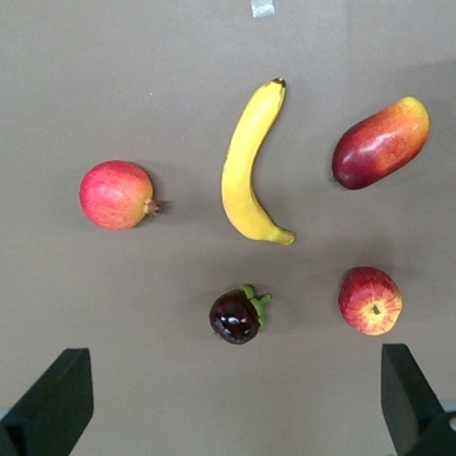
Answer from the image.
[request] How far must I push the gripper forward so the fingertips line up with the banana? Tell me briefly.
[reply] 388 millimeters or so.
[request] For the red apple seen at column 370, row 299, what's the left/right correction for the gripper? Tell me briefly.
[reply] 118 millimeters right.
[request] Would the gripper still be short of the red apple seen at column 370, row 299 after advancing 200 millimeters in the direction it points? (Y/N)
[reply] Y.
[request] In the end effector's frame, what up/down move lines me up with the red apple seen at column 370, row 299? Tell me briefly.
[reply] Go 108 millimeters down.
